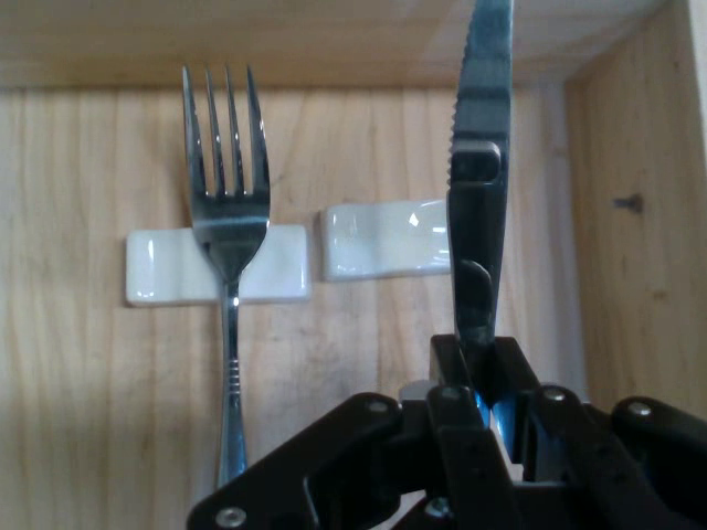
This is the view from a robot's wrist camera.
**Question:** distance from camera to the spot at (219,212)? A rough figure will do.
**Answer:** 0.27 m

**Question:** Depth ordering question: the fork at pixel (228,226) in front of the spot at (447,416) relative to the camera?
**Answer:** No

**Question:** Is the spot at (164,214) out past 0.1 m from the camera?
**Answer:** Yes

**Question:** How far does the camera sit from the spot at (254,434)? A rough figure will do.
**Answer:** 0.28 m

